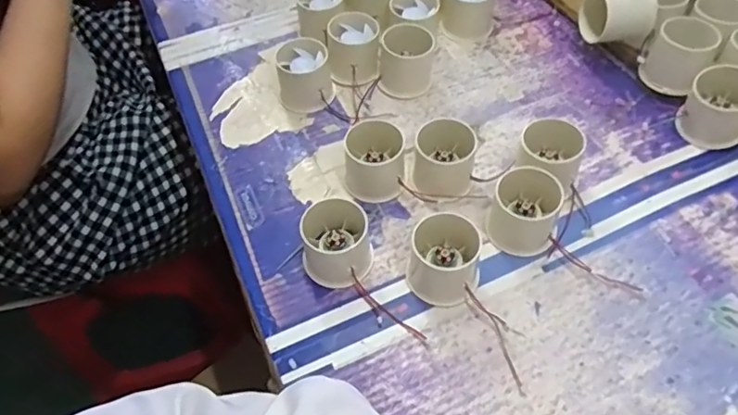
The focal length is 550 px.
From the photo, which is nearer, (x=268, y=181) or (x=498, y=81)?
(x=268, y=181)

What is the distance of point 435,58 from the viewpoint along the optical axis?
1.946 ft

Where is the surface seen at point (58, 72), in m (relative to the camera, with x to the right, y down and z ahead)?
(-0.309, -0.134, 0.551)

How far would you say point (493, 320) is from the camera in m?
0.413

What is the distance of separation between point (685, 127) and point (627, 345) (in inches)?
8.71

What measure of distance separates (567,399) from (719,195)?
22.5cm

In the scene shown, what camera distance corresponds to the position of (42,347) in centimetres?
116.6

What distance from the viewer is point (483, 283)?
0.439 meters

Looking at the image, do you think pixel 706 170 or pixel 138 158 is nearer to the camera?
pixel 706 170

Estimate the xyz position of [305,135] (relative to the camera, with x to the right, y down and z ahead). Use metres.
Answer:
(-0.061, -0.069, 0.535)

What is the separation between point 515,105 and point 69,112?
0.499 meters

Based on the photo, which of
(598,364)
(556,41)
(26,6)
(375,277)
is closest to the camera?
(598,364)

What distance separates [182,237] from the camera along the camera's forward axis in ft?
2.357

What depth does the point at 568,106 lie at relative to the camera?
538 millimetres

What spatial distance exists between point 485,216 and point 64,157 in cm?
47.4

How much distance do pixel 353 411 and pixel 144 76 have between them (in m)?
0.562

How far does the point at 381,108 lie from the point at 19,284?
0.472m

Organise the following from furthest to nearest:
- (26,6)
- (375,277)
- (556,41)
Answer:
(556,41)
(26,6)
(375,277)

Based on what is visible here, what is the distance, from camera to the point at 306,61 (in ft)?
1.785

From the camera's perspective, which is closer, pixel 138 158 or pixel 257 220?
pixel 257 220

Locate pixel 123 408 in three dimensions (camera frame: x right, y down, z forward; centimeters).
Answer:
(-15.1, 12.3, 34.1)

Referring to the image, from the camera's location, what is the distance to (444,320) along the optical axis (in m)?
0.423

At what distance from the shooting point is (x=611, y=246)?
1.464ft
